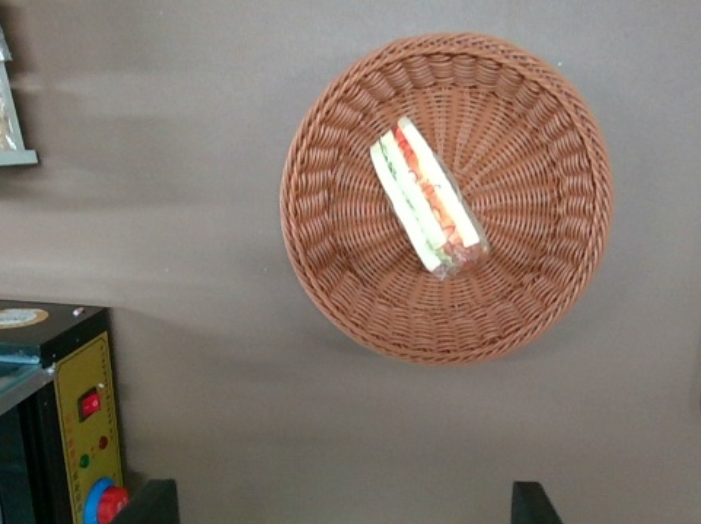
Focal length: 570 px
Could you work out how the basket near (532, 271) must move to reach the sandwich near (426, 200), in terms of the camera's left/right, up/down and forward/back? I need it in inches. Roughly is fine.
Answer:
Left 4 inches / up 2 inches / back 4 inches
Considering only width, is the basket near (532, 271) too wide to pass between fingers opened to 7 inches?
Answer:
Yep
